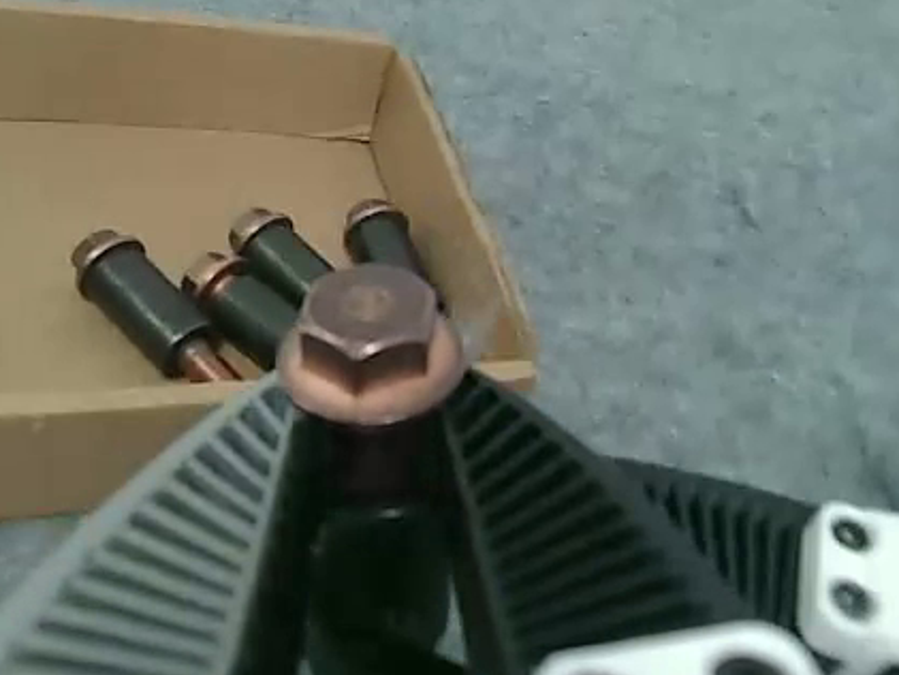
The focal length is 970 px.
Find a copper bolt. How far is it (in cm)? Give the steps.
Location: (370, 357)
Edges: (280, 376), (446, 320)
Size in the image = √((446 − 280)² + (376 − 320)²) = 175 px
Real size ≈ 2.1 cm
Distance from the camera = focal length × real size / size in the image = 970 × 2.1 / 175 = 11.6 cm
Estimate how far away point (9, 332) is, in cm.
32.2
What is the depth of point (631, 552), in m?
0.089
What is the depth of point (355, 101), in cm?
42.7
